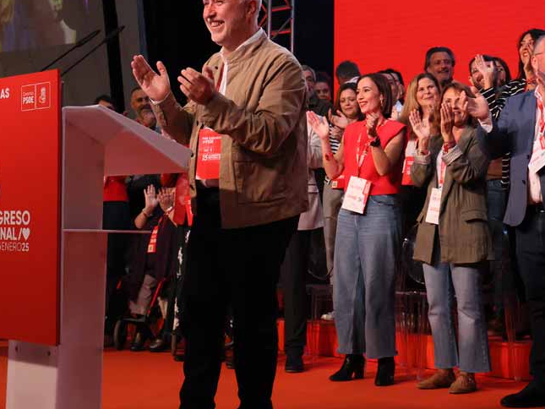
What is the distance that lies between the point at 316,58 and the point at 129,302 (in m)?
2.72

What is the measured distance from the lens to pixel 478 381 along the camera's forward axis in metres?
4.66

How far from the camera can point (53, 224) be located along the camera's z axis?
2.16m

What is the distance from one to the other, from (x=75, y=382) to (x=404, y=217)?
3470 mm

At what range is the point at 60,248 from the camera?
2.17 m

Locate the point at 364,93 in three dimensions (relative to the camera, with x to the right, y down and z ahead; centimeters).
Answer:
(45, -55, 459)

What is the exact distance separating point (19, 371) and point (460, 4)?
4.98 m

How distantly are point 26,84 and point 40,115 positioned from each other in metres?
0.10

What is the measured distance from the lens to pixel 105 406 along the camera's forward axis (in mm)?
4015

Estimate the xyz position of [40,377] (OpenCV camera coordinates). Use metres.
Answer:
(-0.58, 0.43, 2.30)

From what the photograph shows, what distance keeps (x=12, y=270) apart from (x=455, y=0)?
16.3 ft

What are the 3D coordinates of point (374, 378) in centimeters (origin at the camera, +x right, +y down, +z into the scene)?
(53, 90, 483)

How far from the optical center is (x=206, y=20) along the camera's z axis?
8.75ft

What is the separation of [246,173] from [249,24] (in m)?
0.46

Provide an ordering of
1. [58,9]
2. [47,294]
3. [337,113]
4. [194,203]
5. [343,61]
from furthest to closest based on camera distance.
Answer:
1. [58,9]
2. [343,61]
3. [337,113]
4. [194,203]
5. [47,294]

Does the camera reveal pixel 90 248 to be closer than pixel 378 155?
Yes

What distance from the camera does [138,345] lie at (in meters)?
6.18

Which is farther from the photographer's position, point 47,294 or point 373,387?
point 373,387

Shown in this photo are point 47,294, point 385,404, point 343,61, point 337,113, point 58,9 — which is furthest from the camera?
point 58,9

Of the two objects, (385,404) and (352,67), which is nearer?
(385,404)

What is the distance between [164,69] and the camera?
256 centimetres

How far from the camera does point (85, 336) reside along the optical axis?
2340mm

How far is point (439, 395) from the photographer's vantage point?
4228 millimetres
